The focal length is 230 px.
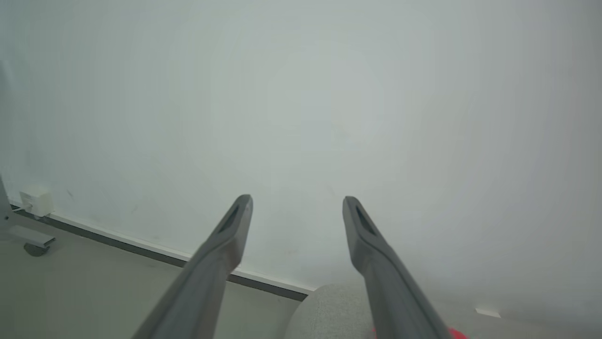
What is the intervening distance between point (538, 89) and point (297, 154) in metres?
0.550

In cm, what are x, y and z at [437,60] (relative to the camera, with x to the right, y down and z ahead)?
(29.4, -27.0, 47.2)

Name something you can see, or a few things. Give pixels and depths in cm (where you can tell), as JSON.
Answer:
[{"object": "seat", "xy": [329, 313], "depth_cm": 41.8}, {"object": "skirting", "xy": [140, 249], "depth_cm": 84.1}, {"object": "little white box", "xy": [35, 200]}, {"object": "dark caster", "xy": [33, 248]}, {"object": "red clothing", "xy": [455, 333]}]

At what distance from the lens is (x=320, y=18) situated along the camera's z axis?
475mm

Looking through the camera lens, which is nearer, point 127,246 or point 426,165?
point 426,165

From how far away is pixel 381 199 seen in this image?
61.9cm

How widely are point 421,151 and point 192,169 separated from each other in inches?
24.69

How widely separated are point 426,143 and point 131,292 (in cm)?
96.7

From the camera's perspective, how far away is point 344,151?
58.2cm

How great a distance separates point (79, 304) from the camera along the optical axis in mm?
644

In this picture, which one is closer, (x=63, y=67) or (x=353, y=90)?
(x=353, y=90)

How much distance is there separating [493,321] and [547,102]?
0.476 m

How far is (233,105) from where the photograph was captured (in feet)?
1.903

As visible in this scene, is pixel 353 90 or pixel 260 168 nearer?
pixel 353 90

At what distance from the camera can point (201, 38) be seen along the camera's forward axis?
1.732 ft

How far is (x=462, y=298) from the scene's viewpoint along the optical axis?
70.8 centimetres

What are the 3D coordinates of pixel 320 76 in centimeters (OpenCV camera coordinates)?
(5.0, -25.6, 52.2)

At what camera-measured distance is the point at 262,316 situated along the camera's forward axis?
73.8 centimetres
